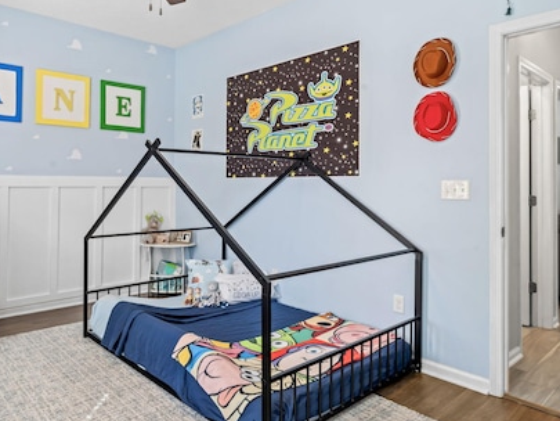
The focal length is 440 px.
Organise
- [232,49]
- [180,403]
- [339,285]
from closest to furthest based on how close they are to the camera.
[180,403] < [339,285] < [232,49]

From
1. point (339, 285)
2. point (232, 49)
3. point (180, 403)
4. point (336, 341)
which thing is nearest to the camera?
point (180, 403)

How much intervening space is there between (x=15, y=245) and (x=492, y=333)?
11.4ft

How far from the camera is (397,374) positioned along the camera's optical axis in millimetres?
2605

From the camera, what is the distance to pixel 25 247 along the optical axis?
349 cm

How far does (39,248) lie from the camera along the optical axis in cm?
357

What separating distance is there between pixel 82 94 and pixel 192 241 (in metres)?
1.75

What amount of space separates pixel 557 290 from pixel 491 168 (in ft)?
6.71

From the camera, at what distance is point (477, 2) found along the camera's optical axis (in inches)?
97.8

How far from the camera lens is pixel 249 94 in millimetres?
3730

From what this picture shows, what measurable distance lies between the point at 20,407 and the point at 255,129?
2564 millimetres

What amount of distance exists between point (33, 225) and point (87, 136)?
932mm

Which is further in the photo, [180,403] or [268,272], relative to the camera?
[268,272]

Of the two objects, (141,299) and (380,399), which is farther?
(141,299)

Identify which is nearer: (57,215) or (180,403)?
(180,403)

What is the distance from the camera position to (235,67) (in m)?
3.88

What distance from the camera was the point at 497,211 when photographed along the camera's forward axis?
2.46 meters

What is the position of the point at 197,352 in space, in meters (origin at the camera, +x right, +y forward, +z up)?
(-0.43, 2.23, -0.72)

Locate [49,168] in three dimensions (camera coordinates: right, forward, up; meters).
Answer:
(-2.04, 3.62, 0.37)

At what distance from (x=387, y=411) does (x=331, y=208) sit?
139cm

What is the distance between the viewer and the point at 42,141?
11.7 ft

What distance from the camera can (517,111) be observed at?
2.88 metres

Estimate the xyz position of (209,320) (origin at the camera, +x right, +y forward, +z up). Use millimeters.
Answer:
(-477, 2896, -729)
